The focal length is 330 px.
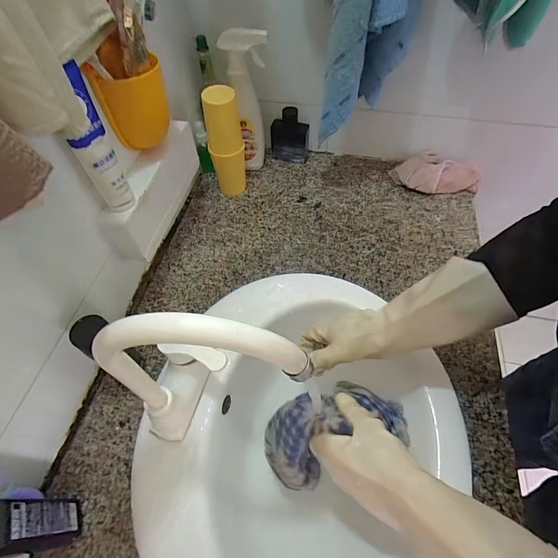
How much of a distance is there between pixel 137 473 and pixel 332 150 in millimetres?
744

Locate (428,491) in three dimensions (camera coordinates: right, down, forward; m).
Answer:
(0.135, 0.192, 0.301)

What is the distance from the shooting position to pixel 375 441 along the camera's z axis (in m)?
0.346

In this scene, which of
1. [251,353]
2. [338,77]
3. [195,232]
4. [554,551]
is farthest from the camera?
[195,232]

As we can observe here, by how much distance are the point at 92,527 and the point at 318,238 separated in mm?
554

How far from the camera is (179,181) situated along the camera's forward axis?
1.949 ft

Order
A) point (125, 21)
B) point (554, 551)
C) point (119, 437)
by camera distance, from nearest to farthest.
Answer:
1. point (554, 551)
2. point (125, 21)
3. point (119, 437)

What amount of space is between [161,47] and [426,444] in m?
0.875

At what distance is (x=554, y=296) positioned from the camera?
0.351 m

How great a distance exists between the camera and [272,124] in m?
0.741

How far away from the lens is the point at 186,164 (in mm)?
603

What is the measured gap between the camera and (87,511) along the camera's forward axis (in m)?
0.421

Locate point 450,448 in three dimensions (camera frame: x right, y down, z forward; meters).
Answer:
(0.235, 0.233, 0.457)

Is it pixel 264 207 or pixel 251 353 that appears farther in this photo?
pixel 264 207

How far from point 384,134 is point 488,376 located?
1.788ft

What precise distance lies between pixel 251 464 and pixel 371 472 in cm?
34.3

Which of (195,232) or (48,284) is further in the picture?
(195,232)

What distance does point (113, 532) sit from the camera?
0.409 meters

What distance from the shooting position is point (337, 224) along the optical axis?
680 mm

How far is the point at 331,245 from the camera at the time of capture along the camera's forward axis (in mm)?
650

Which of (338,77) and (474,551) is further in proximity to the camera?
(338,77)

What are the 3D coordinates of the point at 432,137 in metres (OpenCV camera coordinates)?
(0.353, -0.324, 0.765)

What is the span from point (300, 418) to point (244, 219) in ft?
1.390
